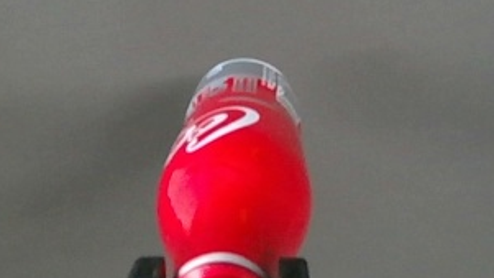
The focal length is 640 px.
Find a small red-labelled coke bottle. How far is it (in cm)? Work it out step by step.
Location: (235, 183)
Edges: (161, 233), (304, 233)
Size in pixels = 304 - 161 = 143 px
Actual size: about 4.1 cm
Distance = focal length * actual size / size in pixels = 640 * 4.1 / 143 = 18.3 cm
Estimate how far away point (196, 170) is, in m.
0.183
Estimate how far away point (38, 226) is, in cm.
45.5
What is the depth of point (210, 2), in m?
0.423
